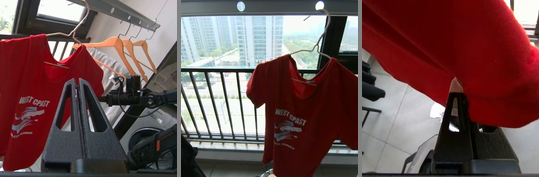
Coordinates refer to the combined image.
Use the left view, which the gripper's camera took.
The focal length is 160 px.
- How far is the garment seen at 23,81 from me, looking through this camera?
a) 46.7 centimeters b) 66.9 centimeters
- a)
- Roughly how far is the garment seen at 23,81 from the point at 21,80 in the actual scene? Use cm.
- 0.4 centimeters.
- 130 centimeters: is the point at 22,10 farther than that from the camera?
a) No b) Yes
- a)
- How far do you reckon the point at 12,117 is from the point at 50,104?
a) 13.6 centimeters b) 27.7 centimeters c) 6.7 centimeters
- a)
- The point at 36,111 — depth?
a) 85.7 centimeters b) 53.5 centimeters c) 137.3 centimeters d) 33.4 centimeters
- b)
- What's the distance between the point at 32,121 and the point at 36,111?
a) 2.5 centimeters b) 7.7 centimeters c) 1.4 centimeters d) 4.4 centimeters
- d)
